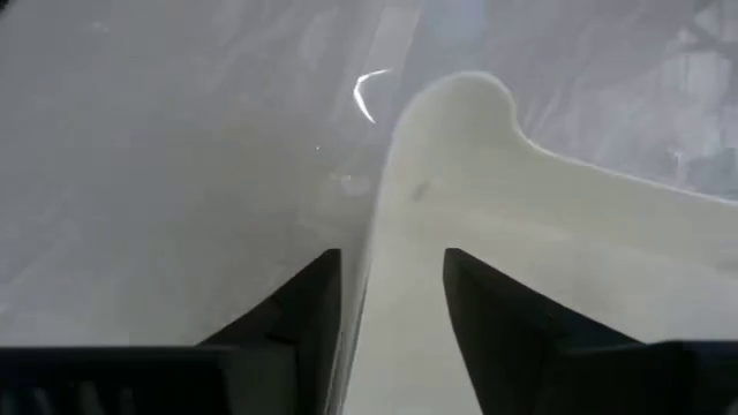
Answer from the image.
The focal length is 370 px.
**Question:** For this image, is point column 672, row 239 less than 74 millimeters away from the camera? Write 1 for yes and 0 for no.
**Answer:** 0

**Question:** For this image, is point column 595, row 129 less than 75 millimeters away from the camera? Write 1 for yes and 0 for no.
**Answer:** 0

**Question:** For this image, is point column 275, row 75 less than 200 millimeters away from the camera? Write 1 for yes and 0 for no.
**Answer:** 1

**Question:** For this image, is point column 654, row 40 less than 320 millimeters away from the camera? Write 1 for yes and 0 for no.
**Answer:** 1

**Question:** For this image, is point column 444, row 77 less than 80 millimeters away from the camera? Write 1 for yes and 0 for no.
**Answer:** 0

